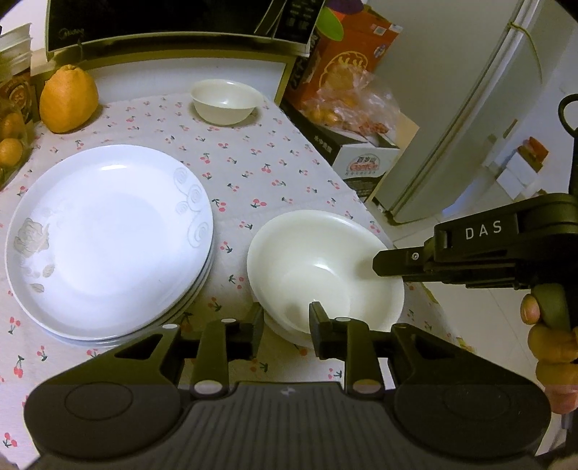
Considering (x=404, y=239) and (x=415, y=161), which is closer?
(x=415, y=161)

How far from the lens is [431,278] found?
160 millimetres

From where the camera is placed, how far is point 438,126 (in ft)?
1.973

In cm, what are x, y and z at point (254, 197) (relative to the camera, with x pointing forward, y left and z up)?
(28.6, 3.5, 5.2)

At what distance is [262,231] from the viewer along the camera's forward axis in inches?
7.58

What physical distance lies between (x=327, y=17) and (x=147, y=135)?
16.77 inches

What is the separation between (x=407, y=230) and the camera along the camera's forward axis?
877 millimetres

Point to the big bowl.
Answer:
(325, 261)

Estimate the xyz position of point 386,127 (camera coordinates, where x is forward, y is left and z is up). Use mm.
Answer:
(641, -268, 319)

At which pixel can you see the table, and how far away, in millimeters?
(252, 173), 309 millimeters

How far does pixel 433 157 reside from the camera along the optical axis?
0.654 m

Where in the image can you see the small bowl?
(225, 102)

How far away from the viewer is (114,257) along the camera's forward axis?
7.24 inches

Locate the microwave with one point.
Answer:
(143,28)

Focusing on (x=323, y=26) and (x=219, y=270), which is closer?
(x=219, y=270)

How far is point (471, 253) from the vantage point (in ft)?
0.342

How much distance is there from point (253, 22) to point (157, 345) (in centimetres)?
45.2

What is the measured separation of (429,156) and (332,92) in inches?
12.81

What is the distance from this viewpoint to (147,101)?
0.350 m

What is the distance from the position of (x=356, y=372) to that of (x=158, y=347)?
6.0cm
